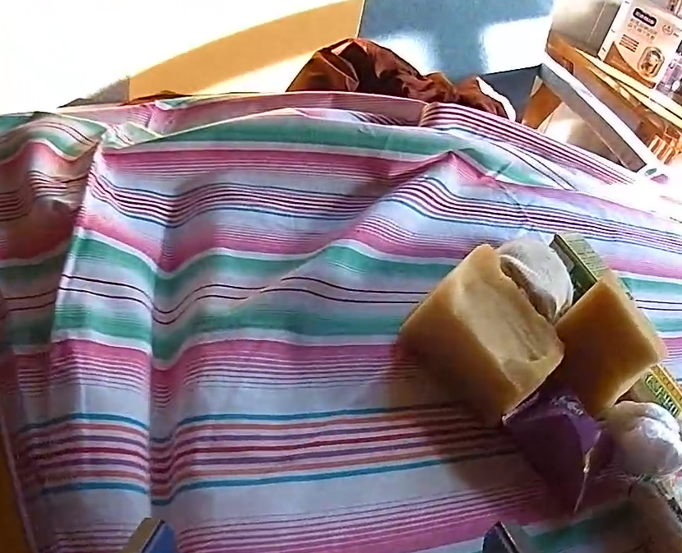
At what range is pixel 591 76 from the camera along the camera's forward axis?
98.3 cm

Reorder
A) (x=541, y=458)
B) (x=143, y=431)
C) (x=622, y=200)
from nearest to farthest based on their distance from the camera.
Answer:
(x=143, y=431) < (x=541, y=458) < (x=622, y=200)

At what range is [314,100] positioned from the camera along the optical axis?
1.501ft

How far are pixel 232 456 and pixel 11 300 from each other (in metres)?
0.15

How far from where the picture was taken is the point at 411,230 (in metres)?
0.34

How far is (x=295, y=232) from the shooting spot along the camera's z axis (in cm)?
31.3

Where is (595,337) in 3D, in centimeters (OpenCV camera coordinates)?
(13.7, 2.7, 24.7)

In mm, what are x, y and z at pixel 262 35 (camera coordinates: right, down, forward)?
(-129, -421, 793)

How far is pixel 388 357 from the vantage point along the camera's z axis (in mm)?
261

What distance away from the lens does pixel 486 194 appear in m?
0.41

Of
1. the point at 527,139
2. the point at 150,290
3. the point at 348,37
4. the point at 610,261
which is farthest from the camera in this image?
the point at 348,37

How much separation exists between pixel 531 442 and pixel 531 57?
2.935ft

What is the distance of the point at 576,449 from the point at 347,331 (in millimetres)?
132

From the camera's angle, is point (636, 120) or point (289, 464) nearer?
point (289, 464)

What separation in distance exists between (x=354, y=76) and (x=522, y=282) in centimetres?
40.9

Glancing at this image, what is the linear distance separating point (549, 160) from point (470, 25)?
19.10 inches

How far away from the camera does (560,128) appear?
131.8 centimetres

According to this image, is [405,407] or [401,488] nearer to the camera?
[401,488]

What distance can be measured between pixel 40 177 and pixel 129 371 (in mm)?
165

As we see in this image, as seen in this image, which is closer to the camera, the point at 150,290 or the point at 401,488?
the point at 401,488

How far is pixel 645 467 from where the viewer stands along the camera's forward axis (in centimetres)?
20.9

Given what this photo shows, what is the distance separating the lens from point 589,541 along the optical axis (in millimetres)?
207

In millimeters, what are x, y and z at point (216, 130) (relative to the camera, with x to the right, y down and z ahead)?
(-87, -108, 346)
